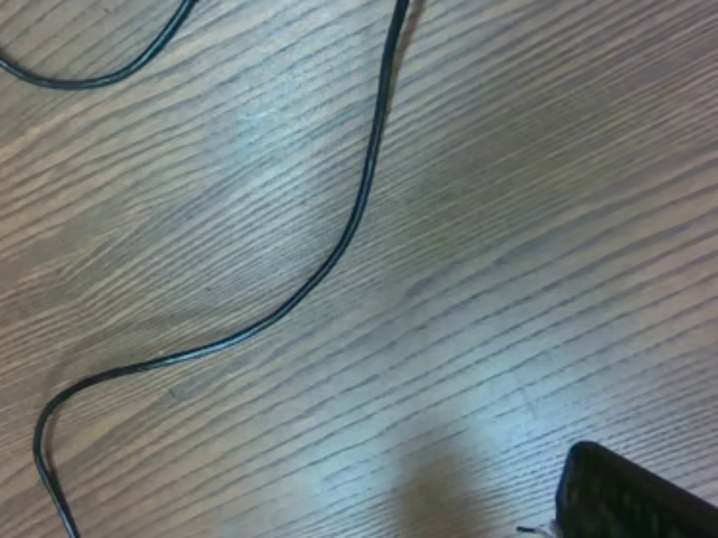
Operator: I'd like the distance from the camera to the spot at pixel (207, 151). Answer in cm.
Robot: 31.2 centimeters
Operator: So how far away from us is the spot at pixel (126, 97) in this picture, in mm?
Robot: 305 millimeters
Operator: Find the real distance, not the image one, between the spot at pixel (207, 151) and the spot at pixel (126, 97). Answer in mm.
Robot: 51 millimeters
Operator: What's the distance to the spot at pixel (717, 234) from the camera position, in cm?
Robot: 32.0 centimeters
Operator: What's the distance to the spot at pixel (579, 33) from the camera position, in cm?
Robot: 29.6 centimeters
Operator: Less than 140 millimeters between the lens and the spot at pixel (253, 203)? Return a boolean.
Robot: false
